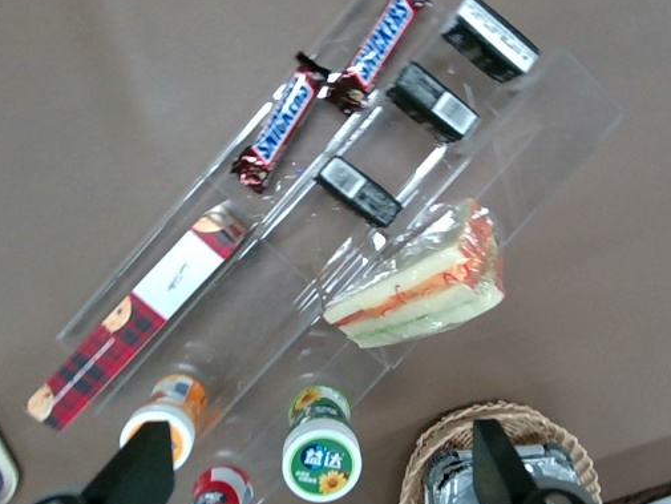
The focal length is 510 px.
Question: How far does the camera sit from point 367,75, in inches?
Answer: 19.2

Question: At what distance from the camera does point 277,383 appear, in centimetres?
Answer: 57.4

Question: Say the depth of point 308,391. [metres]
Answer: 0.423

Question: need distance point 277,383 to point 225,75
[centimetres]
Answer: 33.5

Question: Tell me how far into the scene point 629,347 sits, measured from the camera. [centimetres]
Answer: 58.8

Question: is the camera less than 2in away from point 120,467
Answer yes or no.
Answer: no

